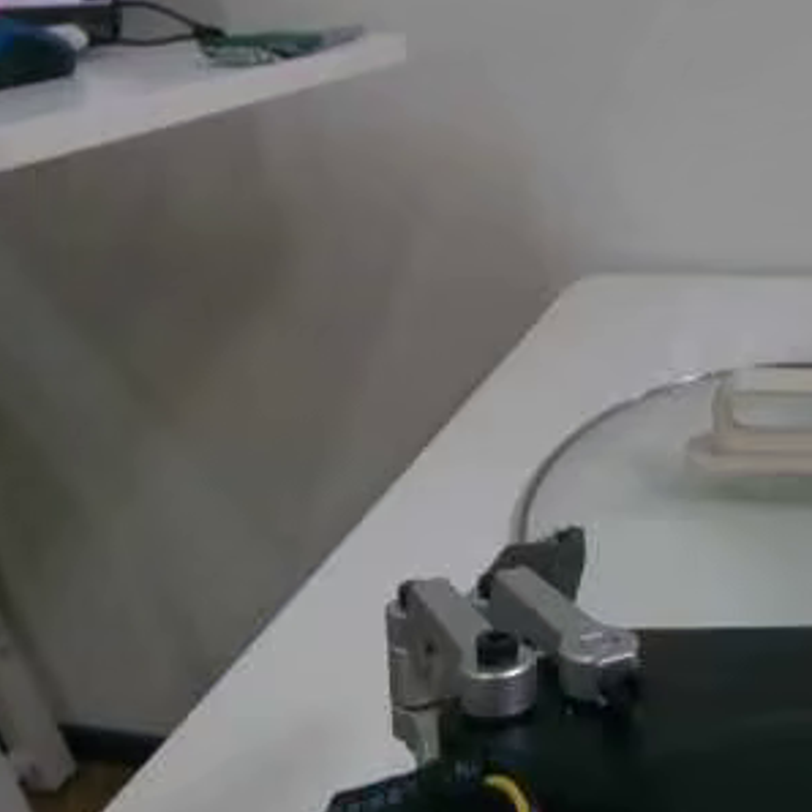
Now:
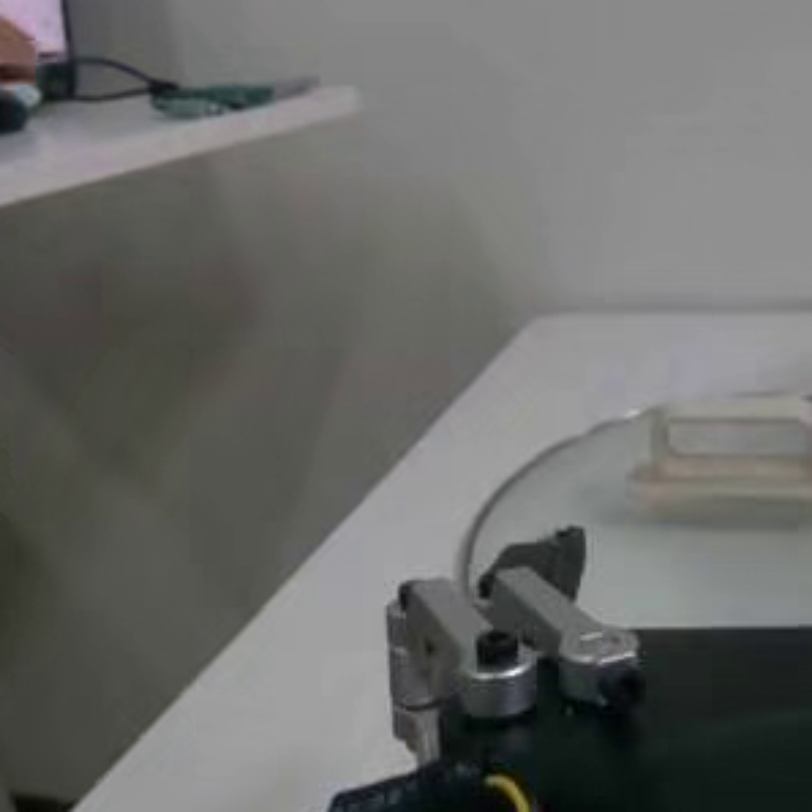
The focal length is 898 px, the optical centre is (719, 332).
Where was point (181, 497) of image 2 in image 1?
[221, 446]
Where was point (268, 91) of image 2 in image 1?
[317, 39]
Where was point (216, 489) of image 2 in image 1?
[256, 439]
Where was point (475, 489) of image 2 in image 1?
[526, 453]
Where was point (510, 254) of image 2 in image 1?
[555, 212]
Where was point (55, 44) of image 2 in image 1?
out of view
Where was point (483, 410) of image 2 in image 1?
[530, 371]
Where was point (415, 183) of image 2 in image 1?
[460, 137]
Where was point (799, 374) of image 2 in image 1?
out of view
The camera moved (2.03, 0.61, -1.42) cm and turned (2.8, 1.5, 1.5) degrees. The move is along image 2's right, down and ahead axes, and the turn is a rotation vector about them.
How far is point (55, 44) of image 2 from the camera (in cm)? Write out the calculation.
In image 1: out of view, so can't triangulate
Depth by eye ~ 70.5 cm
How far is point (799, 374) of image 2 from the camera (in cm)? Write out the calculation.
In image 1: out of view, so can't triangulate
Depth by eye ~ 63.7 cm
